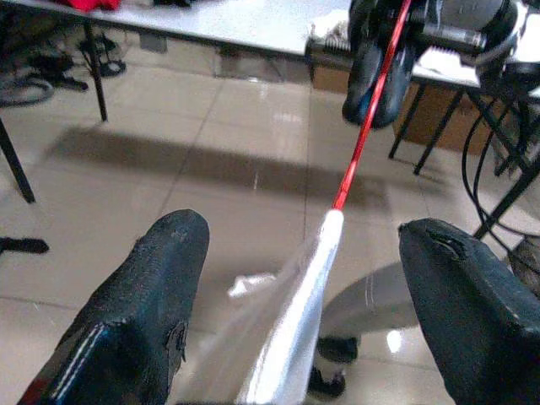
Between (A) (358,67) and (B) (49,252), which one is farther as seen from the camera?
(B) (49,252)

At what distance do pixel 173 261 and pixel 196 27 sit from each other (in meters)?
0.852

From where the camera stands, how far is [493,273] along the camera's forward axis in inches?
2.70

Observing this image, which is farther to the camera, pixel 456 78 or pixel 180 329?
pixel 456 78

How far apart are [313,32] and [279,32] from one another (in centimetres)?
8.3

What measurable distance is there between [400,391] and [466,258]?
102.5 cm

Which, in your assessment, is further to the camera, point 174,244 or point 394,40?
point 394,40

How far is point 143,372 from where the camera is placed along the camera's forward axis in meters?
0.062

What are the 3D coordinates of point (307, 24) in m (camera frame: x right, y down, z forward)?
(0.094, -0.472, 0.901)

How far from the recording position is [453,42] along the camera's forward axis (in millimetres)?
227

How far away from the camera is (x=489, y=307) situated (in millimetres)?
65

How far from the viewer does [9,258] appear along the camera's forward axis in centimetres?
99.1

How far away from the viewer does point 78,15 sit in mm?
746

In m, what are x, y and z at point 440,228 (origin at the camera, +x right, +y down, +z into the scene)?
(0.042, 0.007, 0.085)

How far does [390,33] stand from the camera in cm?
21.7

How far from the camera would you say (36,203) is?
3.703 ft

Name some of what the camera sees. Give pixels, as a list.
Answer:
- white cloth [287,338]
